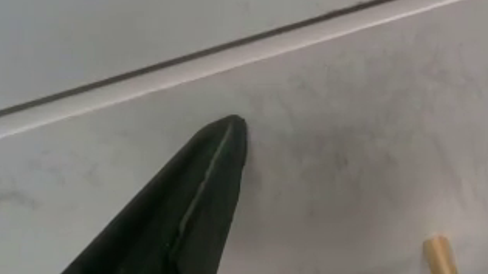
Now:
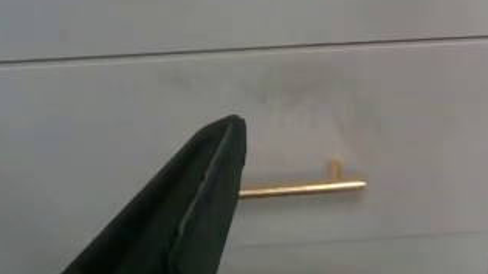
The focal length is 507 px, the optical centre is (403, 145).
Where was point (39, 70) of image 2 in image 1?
out of view
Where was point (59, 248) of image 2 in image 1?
out of view
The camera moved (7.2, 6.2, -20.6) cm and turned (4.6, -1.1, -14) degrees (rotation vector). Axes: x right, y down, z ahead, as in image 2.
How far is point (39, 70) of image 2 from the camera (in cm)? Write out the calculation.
Same point in image 1: out of view, so can't triangulate
Estimated depth ≈ 33.7 cm
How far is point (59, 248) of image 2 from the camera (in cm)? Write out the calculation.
Same point in image 1: out of view, so can't triangulate
Estimated depth ≈ 48.8 cm
